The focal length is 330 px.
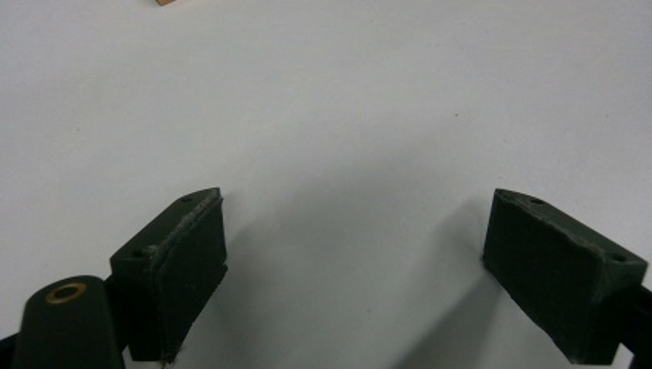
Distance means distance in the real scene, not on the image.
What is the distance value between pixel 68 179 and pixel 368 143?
0.111 metres

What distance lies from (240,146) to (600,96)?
14.9 cm

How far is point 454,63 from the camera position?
0.480ft

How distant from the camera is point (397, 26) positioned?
0.157 metres

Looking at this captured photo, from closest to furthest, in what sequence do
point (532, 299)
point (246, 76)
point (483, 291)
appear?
point (532, 299) < point (483, 291) < point (246, 76)

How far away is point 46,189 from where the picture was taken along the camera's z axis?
11.9 cm

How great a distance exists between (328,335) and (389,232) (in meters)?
0.038

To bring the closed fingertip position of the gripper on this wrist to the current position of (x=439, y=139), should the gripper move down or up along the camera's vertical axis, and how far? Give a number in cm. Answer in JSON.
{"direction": "up", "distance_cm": 2.5}

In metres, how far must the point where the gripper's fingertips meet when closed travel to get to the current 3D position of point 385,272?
0.024

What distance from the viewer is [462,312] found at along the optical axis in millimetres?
102

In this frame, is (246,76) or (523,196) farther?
(246,76)

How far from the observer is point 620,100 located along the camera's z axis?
13.7 cm

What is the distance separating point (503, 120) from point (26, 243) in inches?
7.00

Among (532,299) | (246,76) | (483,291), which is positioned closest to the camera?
(532,299)

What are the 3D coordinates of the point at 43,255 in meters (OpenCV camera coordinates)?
(-0.092, 0.023, 0.108)

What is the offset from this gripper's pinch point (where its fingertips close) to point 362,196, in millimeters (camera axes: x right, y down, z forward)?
(3, -3, 5)

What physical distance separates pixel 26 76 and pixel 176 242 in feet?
0.439

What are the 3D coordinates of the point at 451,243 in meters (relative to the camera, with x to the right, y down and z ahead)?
(0.042, 0.020, 0.111)

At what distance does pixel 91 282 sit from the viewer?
0.063 meters

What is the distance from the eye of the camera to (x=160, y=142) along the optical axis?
0.128 metres

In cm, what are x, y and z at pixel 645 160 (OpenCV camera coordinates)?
(11.9, -0.9, 12.4)

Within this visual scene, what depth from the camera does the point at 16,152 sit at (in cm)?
12.5

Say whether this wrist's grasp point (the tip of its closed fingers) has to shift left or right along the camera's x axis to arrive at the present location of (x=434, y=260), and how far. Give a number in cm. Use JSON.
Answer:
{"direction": "right", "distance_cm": 2.6}

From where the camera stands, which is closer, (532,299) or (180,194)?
(532,299)

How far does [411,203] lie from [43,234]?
0.412 feet

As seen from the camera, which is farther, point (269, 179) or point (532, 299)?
point (269, 179)

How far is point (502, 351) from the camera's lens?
97 millimetres
